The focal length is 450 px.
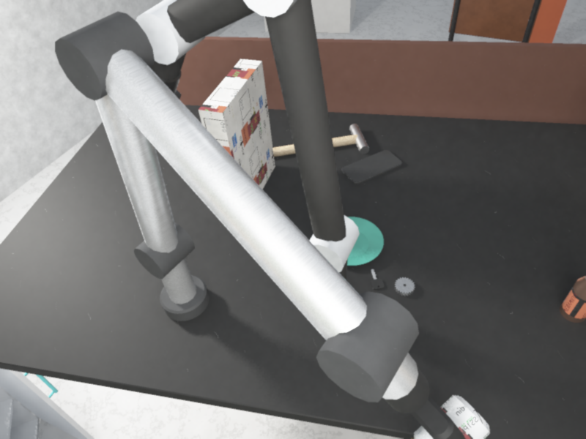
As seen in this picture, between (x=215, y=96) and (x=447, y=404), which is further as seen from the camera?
(x=215, y=96)

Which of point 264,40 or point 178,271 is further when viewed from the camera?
point 264,40

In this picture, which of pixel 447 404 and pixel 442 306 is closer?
pixel 447 404

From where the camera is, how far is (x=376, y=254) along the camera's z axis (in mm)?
977

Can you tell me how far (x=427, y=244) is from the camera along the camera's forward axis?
1.008 metres

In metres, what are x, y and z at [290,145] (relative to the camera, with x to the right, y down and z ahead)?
(-0.007, -0.207, 1.255)

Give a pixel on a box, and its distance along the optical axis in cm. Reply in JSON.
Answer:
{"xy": [242, 119], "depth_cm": 97.3}

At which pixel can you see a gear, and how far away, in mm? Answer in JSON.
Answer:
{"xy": [404, 286], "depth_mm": 932}

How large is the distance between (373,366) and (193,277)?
0.604 m

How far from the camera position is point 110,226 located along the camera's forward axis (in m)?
1.115

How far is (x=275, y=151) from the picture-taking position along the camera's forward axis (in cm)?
124.5

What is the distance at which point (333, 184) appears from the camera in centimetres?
66.4

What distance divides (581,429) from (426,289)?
337mm

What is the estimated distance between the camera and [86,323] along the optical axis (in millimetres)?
923

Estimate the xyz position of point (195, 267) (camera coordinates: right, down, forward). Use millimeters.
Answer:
(-216, 107, 1006)

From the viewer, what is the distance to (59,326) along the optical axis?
92.2 centimetres

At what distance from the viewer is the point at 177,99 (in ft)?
1.643

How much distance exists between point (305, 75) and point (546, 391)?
0.662 metres

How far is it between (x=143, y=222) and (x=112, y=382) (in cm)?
32.8
